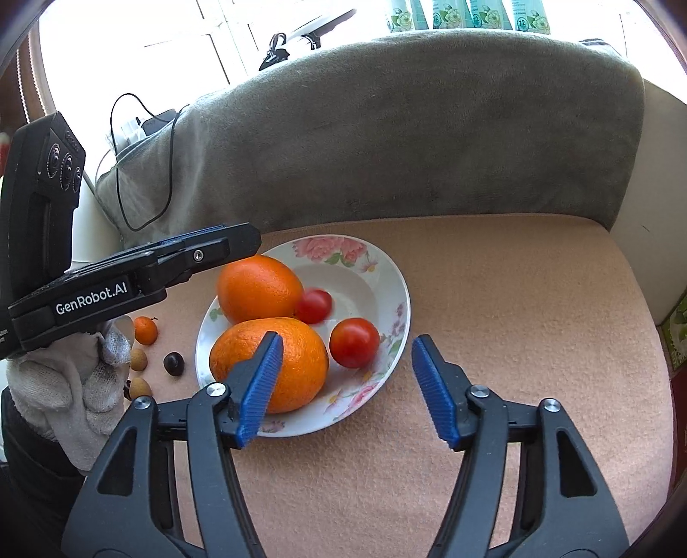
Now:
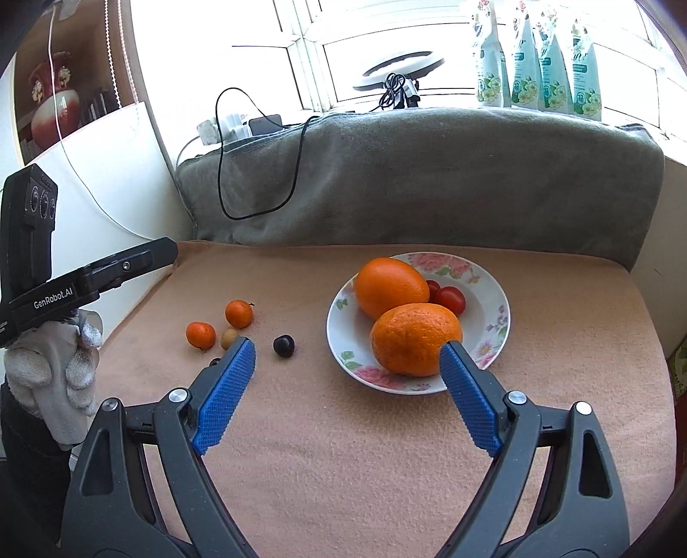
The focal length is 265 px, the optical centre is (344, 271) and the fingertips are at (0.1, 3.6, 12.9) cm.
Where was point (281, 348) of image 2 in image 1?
[170, 367]
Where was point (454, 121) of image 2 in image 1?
[316, 64]
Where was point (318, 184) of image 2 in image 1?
[194, 178]
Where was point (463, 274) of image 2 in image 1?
[357, 261]
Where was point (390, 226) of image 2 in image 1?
[276, 210]
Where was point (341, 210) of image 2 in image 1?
[219, 203]
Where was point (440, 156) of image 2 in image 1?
[307, 112]
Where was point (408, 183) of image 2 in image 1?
[278, 156]
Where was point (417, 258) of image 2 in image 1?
[303, 245]
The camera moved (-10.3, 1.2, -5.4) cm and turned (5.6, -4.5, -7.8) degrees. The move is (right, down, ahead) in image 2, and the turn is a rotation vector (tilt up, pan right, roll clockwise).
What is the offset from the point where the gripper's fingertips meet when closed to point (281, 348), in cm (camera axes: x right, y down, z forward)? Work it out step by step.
Match in image 1: (170, 367)
Lens distortion: too large to triangulate
Depth by eye ≈ 26.6 cm
Right of the camera ≈ -6.7 cm
Down from the camera ≈ 8.2 cm
Offset = (right, down, depth) - fingertips = (-6.7, 8.2, 26.6) - (0.1, 3.6, 12.9) = (-6.8, 4.6, 13.7) cm
Between the fingers? no
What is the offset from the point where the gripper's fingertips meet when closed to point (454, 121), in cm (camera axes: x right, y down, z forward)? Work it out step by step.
Match in image 1: (316, 64)
Lens distortion: too large to triangulate
Depth by eye ≈ 23.0 cm
Right of the camera ≈ 11.6 cm
Down from the camera ≈ -15.8 cm
Offset = (right, down, depth) - fingertips = (11.6, -15.8, 23.0) - (0.1, 3.6, 12.9) = (11.5, -19.4, 10.1) cm
Between the fingers? no
